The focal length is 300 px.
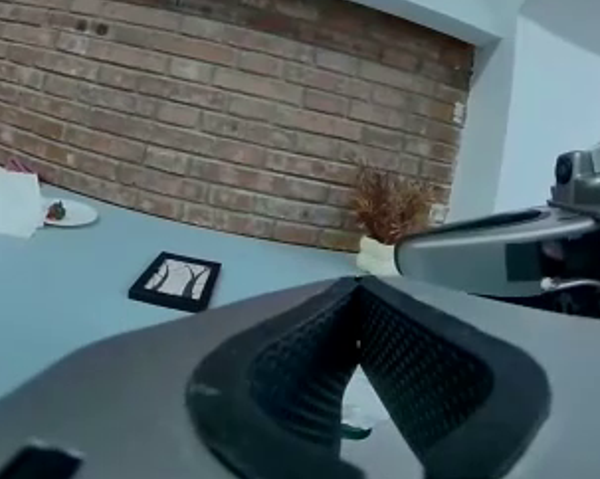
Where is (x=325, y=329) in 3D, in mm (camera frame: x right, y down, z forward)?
(8, 29, 99)

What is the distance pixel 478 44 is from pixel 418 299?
88.2 centimetres

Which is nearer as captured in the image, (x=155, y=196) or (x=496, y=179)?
(x=496, y=179)

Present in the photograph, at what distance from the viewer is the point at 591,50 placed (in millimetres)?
505

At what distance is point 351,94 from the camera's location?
703mm

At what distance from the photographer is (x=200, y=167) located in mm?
740

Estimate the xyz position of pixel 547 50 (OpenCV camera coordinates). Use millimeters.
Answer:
(651, -450, 507)

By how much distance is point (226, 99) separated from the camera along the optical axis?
2.269ft

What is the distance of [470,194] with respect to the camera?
28.39 inches

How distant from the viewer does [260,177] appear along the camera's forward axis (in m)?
0.756

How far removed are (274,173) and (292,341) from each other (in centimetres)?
70.0

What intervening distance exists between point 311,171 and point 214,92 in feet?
1.055

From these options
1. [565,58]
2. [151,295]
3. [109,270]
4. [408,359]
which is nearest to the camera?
[408,359]

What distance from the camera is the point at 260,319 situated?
0.301ft

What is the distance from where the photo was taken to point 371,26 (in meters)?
0.645

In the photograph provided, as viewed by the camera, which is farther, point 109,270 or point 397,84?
point 397,84

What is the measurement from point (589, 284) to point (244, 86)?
757 millimetres

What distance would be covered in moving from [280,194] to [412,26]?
1.994 feet

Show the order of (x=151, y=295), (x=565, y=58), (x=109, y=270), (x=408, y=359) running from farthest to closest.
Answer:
(x=565, y=58)
(x=109, y=270)
(x=151, y=295)
(x=408, y=359)

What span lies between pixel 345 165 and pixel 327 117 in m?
0.135

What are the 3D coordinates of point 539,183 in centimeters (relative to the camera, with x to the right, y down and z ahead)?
(60.4, -10.3, 61.4)

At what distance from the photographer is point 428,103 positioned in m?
0.723

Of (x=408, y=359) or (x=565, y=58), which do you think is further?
(x=565, y=58)
